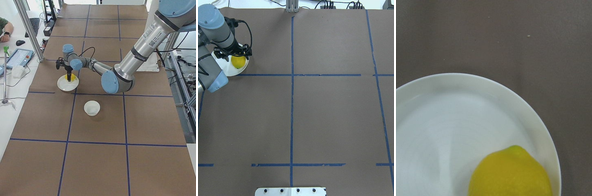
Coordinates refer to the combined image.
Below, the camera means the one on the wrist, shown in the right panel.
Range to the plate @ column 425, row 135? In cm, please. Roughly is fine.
17 centimeters
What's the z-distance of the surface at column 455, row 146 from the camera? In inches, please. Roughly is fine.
7 inches
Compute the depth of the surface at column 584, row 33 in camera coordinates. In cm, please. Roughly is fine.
19 centimeters
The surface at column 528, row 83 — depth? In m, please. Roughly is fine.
0.18 meters
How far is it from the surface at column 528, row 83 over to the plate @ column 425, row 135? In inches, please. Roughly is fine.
4 inches
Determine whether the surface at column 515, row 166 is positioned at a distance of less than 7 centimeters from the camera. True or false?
false
